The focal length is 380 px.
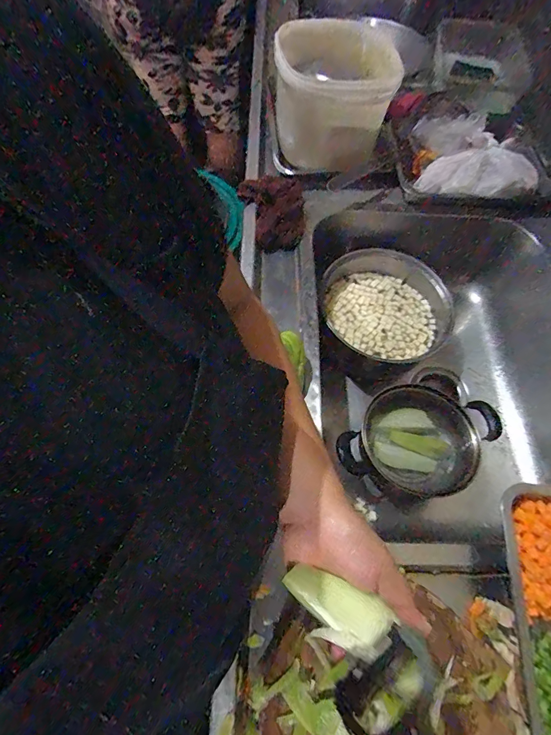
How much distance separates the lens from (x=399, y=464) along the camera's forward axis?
0.670m

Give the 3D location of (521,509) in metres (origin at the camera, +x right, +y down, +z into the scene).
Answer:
(0.296, 0.171, 0.460)

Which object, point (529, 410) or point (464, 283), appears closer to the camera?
point (529, 410)

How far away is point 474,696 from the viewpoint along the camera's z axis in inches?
14.24

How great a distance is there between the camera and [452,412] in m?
0.660

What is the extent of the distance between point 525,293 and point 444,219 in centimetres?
20.7

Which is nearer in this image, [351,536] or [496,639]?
[351,536]

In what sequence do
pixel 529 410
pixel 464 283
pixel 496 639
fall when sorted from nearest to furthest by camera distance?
pixel 496 639 < pixel 529 410 < pixel 464 283

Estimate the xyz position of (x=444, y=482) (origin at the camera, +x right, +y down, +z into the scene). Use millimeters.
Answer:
(287, 195, 647)

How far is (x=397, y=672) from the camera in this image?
0.253m

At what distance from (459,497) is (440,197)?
1.835ft

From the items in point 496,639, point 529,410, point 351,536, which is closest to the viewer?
point 351,536

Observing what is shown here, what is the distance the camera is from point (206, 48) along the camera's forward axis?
1.052 meters

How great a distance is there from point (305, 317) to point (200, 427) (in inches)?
14.03

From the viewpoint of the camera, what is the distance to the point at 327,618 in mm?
271

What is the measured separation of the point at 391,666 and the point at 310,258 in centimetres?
57.3

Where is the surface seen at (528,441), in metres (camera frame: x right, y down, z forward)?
(0.463, 0.136, 0.698)

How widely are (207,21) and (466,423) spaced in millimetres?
1263

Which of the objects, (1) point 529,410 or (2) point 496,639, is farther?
(1) point 529,410

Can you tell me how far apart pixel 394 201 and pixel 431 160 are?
11.3cm

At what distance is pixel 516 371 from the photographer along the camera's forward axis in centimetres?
73.6

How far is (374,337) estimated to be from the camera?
0.735 meters

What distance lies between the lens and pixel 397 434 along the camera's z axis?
0.682 meters
